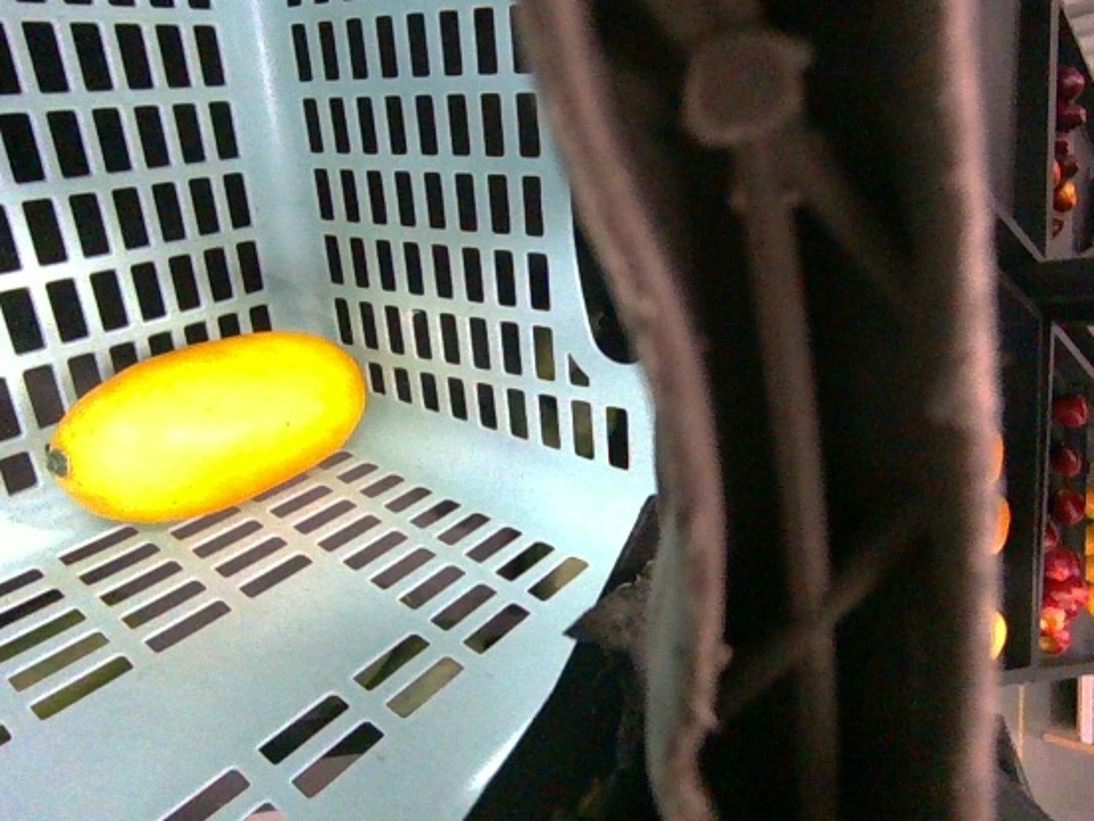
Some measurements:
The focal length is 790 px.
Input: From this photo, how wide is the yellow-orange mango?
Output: 59 millimetres
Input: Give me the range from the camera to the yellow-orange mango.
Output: 267 millimetres
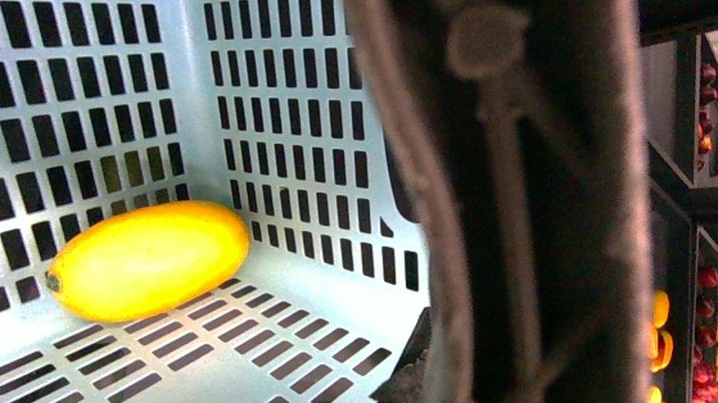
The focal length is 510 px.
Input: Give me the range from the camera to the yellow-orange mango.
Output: 273 millimetres
